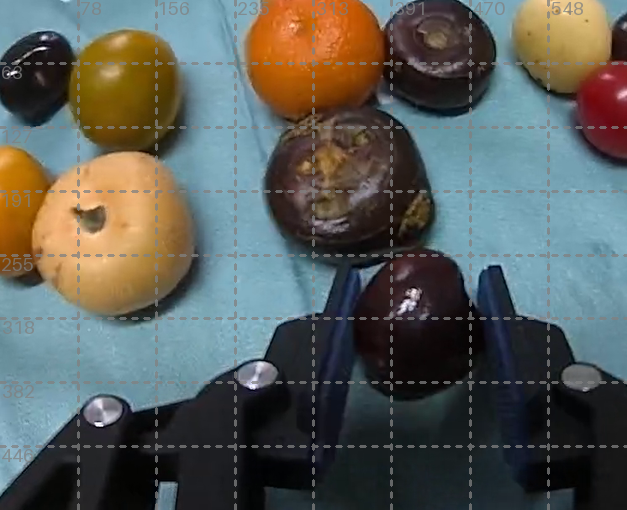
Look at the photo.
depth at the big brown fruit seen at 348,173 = 13 cm
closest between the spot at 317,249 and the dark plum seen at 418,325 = The dark plum seen at 418,325
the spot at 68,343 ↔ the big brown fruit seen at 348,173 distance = 9 cm
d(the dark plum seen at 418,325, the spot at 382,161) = 4 cm
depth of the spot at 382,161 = 13 cm
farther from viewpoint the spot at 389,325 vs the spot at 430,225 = The spot at 430,225
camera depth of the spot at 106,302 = 13 cm
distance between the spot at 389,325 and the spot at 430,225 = 5 cm
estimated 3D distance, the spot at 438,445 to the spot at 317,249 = 6 cm
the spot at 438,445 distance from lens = 12 cm
